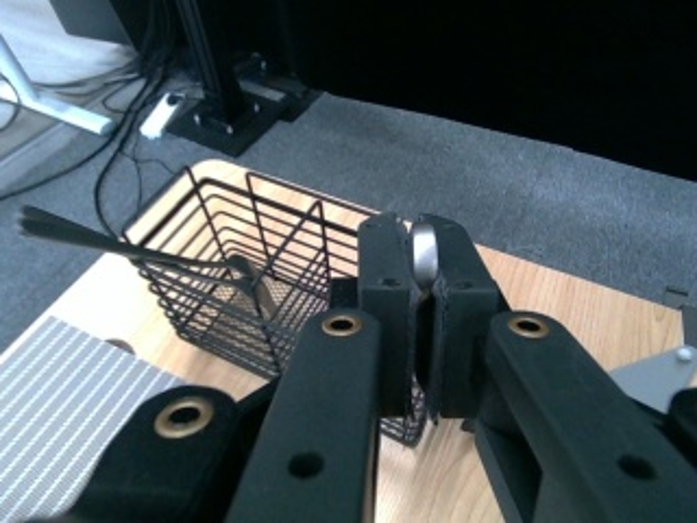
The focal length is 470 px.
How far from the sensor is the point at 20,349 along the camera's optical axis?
0.409 m

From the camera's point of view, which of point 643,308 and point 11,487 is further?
point 643,308

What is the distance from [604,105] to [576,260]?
39.3cm

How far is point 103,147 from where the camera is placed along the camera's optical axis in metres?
1.638

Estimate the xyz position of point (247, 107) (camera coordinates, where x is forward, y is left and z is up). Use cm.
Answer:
(169.6, 35.5, 54.4)

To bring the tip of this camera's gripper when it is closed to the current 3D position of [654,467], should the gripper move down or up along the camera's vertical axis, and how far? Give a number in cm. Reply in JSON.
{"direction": "down", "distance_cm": 2.0}

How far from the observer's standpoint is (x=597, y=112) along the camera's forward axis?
108.6 centimetres

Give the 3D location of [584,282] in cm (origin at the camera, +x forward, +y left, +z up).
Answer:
(41.9, -21.7, -1.9)

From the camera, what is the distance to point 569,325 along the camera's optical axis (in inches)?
15.54

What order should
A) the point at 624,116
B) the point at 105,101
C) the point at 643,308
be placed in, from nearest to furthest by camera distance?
the point at 643,308 < the point at 624,116 < the point at 105,101

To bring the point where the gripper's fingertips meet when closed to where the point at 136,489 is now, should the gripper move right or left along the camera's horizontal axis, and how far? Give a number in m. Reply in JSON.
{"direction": "left", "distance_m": 0.039}

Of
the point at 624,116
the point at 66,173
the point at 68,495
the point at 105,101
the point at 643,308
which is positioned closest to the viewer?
the point at 68,495

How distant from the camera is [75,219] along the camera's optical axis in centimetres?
144.3

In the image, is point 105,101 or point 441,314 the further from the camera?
point 105,101

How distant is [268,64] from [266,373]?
1721mm

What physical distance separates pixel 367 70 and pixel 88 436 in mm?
1178

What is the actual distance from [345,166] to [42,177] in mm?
971

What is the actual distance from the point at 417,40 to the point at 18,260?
1.224 metres

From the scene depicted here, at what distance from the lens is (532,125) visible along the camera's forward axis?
1.195 m

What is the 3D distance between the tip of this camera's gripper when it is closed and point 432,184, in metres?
1.356

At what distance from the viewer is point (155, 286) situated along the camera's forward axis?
0.330 m

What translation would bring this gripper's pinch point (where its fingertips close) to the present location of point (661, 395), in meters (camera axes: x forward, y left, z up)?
(0.141, -0.158, -0.073)

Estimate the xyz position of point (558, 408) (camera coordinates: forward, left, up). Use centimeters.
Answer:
(5.8, -2.6, -1.8)

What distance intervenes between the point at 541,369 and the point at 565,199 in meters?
1.438

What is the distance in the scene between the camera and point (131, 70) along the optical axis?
191.6cm

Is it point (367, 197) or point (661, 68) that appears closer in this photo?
point (661, 68)

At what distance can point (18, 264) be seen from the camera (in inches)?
52.95
